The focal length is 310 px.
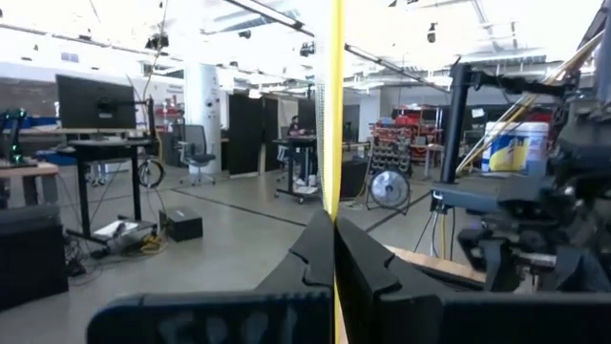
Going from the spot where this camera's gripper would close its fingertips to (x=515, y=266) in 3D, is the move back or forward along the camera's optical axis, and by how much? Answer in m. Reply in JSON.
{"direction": "forward", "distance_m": 0.237}

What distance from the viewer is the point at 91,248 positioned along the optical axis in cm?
271.4

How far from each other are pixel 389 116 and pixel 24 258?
5150 millimetres

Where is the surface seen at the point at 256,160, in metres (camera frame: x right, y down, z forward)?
(-0.965, -0.272, 5.767)

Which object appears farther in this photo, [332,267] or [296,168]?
[296,168]

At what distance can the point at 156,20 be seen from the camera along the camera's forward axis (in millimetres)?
4930

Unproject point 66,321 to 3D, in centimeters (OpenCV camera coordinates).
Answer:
(-143.3, 87.0, 181.1)

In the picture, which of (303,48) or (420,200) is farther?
(303,48)

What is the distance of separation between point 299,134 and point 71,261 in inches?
127.55

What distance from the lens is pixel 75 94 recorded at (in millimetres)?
2491

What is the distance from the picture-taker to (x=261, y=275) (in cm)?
238.5

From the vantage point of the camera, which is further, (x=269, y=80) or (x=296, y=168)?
(x=269, y=80)

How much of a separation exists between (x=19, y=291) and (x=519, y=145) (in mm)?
2890

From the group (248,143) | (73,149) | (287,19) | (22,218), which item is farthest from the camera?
(248,143)

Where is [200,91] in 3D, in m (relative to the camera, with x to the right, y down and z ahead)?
(-1.935, -1.504, 5.561)

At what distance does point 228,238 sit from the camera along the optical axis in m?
3.113

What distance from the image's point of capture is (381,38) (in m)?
5.248

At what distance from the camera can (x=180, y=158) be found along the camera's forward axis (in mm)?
5751

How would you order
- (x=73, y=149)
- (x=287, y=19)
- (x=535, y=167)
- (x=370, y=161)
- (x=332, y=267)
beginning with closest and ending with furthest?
1. (x=332, y=267)
2. (x=535, y=167)
3. (x=73, y=149)
4. (x=287, y=19)
5. (x=370, y=161)

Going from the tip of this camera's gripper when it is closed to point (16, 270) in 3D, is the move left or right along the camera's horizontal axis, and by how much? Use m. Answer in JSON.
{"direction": "left", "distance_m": 1.842}

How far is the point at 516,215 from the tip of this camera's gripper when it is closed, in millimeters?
335

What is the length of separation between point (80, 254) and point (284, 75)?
425.8cm

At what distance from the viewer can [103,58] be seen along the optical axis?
518.4cm

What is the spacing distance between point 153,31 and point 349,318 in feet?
20.341

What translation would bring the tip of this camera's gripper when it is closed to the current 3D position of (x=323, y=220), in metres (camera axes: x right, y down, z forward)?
(-0.005, -0.004, -0.009)

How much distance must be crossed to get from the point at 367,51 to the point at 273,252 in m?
4.100

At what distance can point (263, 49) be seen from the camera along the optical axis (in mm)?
5600
